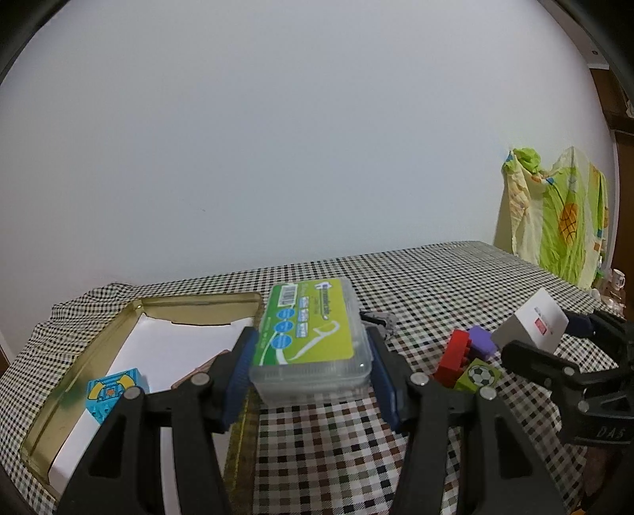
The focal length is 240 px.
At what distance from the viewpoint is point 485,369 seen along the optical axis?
14.2 centimetres

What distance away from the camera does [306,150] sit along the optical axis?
0.404 metres

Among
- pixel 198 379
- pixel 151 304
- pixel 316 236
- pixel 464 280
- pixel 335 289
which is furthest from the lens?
pixel 316 236

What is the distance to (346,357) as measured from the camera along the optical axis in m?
0.094

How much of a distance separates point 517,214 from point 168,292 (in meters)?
0.868

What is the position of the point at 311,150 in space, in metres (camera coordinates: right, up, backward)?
(0.000, 0.217, -0.406)

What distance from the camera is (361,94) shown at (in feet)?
1.223

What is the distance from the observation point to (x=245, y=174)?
40.0cm

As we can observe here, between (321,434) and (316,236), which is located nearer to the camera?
(321,434)

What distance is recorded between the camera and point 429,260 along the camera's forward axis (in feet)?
1.456

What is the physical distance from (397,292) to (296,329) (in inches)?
10.22

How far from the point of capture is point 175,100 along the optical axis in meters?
0.307

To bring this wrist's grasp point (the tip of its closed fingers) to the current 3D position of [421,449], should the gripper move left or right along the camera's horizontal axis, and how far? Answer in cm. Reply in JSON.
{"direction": "right", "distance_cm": 2.9}

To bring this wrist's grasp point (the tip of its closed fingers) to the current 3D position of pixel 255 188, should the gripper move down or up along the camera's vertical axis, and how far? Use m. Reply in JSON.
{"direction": "up", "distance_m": 0.181}

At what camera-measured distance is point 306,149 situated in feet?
1.321

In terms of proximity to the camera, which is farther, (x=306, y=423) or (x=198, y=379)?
(x=306, y=423)

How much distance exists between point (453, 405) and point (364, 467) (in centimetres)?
9.7

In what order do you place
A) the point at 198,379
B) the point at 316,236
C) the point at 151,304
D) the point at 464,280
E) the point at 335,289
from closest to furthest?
1. the point at 198,379
2. the point at 335,289
3. the point at 151,304
4. the point at 464,280
5. the point at 316,236

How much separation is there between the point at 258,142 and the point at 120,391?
16.29 inches

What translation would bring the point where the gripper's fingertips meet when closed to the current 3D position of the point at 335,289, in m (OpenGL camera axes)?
(0.014, 0.024, -0.004)

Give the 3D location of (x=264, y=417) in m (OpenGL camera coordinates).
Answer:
(-0.037, -0.116, -0.162)

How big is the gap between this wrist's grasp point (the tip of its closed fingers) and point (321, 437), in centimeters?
8.6

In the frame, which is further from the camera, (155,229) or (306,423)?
(155,229)

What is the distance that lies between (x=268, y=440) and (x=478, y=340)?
20.8 cm

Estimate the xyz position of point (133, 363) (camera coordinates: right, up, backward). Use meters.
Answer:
(-0.191, -0.101, -0.195)

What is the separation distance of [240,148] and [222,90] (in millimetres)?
123

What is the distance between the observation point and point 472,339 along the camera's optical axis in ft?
0.639
